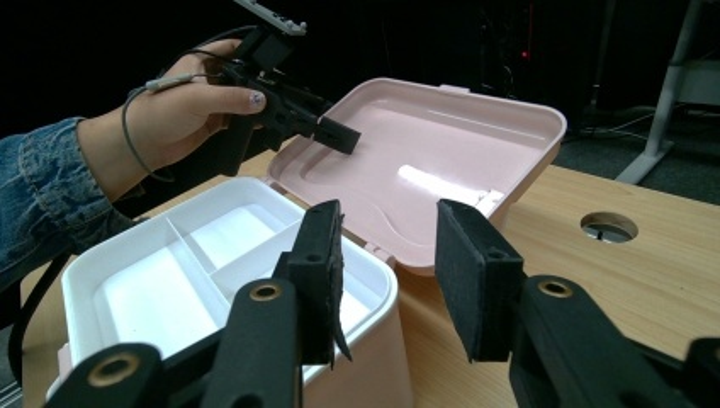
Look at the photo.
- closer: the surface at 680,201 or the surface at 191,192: The surface at 680,201.
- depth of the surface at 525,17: 1821 millimeters.
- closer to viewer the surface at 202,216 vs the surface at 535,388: The surface at 535,388.
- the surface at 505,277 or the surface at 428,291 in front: The surface at 505,277.
